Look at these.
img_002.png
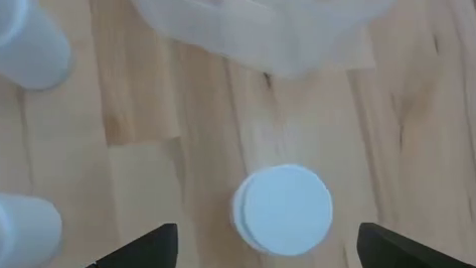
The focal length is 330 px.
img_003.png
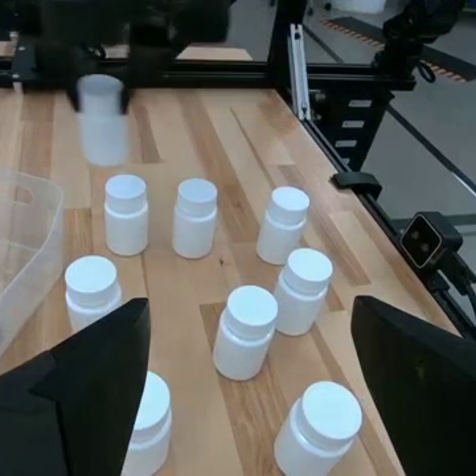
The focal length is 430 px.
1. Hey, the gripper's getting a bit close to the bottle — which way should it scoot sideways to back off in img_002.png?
right
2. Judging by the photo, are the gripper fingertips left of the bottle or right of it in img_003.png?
left
